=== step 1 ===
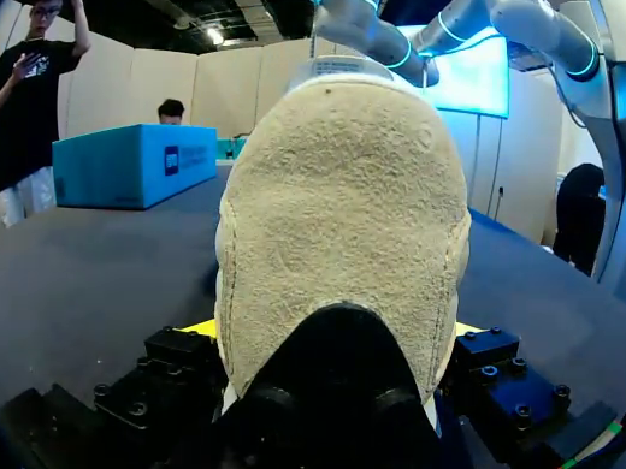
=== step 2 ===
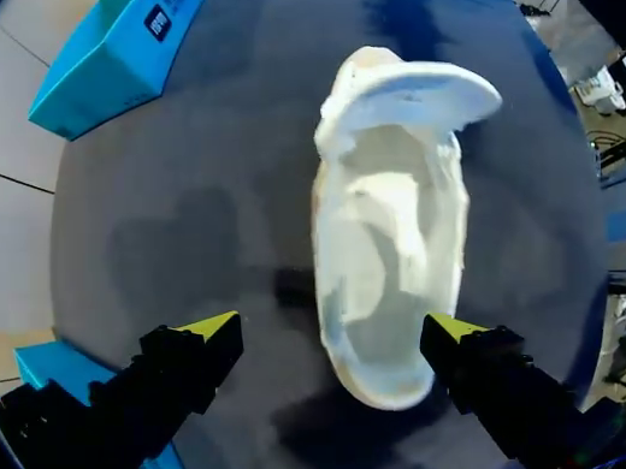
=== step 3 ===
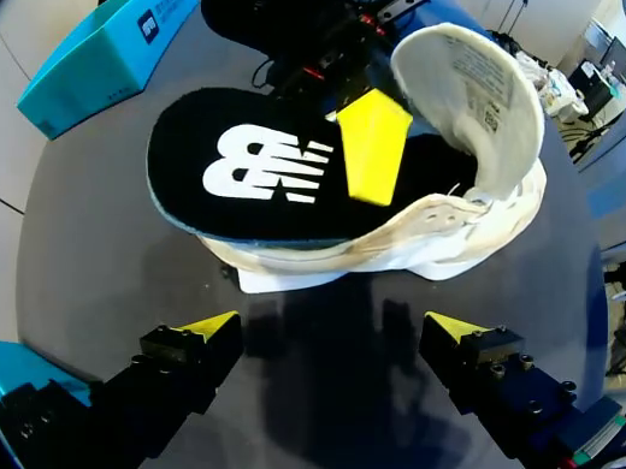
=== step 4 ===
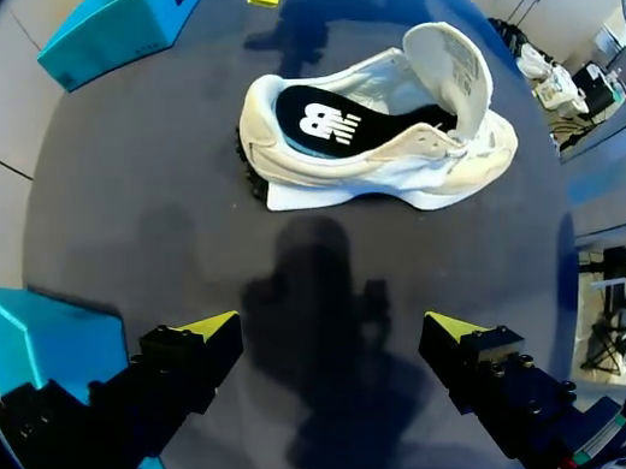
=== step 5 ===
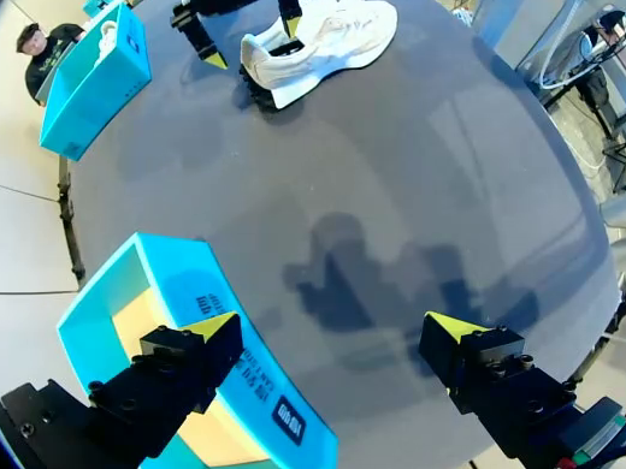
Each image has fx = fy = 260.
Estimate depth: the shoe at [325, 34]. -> Its depth is about 0.268 metres.
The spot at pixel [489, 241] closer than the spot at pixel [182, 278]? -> no
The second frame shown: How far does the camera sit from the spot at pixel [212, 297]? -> Somewhere near 0.242 metres.
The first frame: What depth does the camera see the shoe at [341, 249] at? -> It's about 0.070 metres away.
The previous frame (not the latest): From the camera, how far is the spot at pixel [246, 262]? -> Close to 0.237 metres.
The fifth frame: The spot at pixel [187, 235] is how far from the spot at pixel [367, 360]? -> My estimate is 0.315 metres.
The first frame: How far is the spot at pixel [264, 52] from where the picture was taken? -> It's about 2.033 metres away.
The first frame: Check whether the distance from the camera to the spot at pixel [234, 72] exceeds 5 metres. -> no
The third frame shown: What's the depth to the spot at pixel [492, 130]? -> I'd estimate 0.080 metres.
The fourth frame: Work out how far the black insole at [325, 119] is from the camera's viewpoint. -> The black insole at [325, 119] sits about 0.176 metres away.
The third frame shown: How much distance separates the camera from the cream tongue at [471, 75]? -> The depth is 0.070 metres.
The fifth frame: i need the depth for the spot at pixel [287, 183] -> Roughly 0.341 metres from the viewpoint.
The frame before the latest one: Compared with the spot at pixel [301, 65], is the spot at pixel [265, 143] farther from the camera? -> no
